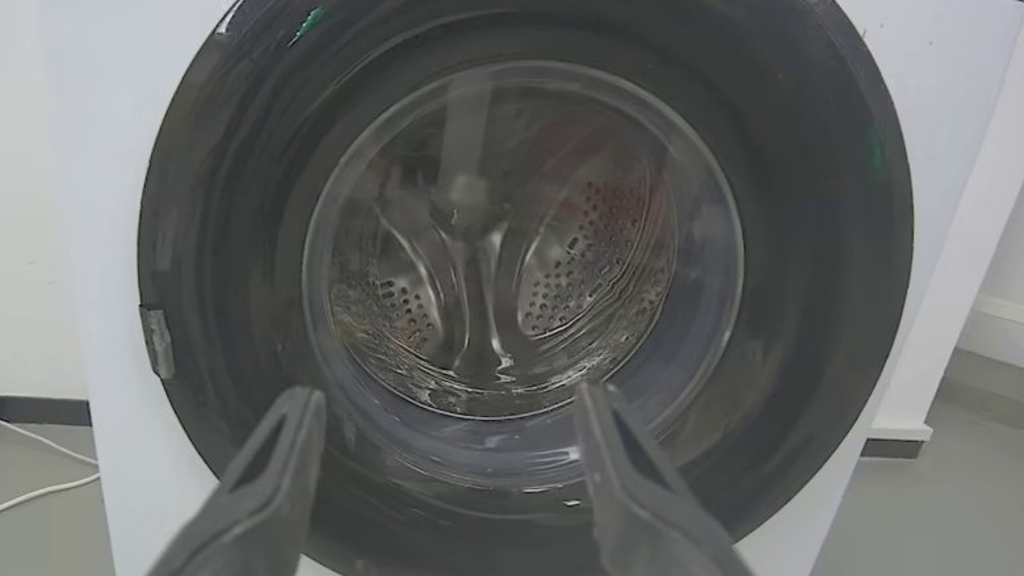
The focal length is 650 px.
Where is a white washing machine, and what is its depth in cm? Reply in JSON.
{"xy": [546, 144], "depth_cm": 44.3}
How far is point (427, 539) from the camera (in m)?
0.500
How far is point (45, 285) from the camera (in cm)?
101.8
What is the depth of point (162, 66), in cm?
38.3
